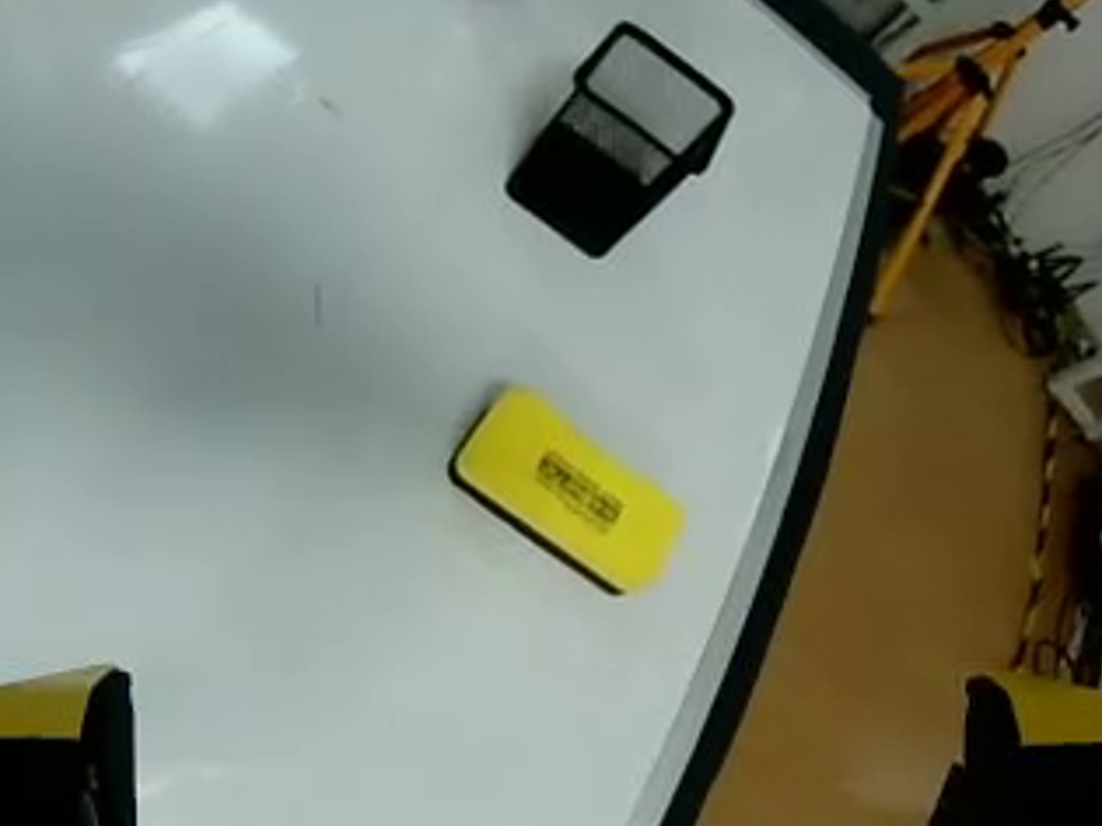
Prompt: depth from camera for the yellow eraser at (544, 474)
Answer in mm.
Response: About 330 mm.

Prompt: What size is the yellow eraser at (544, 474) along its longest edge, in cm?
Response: Looks like 11.1 cm.

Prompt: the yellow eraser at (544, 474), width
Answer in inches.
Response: 2.0 in

